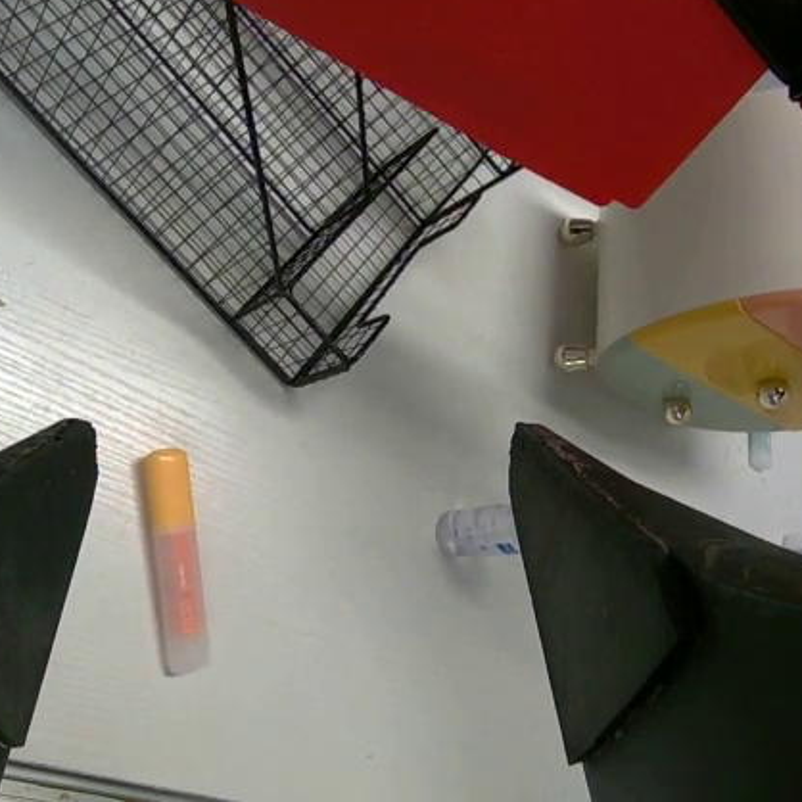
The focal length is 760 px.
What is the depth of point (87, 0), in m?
0.473
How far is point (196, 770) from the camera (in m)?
0.399
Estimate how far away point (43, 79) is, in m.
0.444
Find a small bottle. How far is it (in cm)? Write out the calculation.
Location: (469, 532)
Edges: (475, 508), (478, 556)
Apparent span = √((478 − 475)² + (556 − 508)²) = 48 px
Actual span ≈ 3.1 cm
Depth = focal length × actual span / apparent span = 760 × 3.1 / 48 = 49.1 cm
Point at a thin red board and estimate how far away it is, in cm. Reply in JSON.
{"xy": [520, 6], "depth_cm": 32.2}
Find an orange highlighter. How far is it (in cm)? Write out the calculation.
Location: (167, 467)
Edges: (164, 449), (188, 672)
Apparent span = √((188 − 164)² + (672 − 449)²) = 224 px
Actual span ≈ 12.0 cm
Depth = focal length × actual span / apparent span = 760 × 12.0 / 224 = 40.7 cm
